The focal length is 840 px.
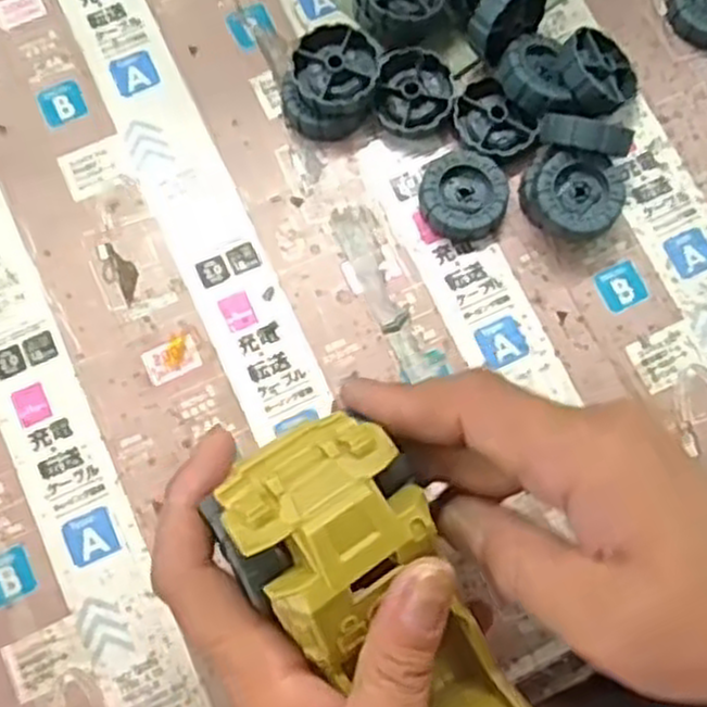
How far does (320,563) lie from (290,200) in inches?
7.75

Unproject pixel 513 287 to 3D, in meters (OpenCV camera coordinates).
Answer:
(0.071, -0.029, 0.370)

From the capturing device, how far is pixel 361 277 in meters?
0.374

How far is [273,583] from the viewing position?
0.246 metres

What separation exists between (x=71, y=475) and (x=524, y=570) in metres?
0.206

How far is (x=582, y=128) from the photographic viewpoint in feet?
1.184

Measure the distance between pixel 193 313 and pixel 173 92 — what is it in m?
0.109

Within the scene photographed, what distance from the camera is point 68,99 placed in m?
0.400

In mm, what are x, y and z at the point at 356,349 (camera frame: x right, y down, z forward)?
(2, -2, 366)

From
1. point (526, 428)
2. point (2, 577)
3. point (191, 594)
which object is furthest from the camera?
point (2, 577)

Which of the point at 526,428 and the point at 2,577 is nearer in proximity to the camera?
the point at 526,428

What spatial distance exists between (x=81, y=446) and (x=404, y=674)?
185 millimetres

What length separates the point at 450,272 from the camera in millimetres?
373

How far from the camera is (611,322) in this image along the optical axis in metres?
0.365

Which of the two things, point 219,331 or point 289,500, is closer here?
point 289,500

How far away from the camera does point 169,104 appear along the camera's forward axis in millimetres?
398

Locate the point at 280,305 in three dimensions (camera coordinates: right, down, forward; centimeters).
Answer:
(-3.2, -2.1, 37.2)

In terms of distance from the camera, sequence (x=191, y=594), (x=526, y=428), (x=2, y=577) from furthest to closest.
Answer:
(x=2, y=577) > (x=191, y=594) > (x=526, y=428)

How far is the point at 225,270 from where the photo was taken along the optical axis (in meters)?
0.378

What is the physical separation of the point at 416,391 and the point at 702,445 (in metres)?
0.159

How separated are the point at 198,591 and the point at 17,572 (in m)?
0.127

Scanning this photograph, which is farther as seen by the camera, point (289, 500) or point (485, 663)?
point (485, 663)

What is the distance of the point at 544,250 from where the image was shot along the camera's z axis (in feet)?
1.227
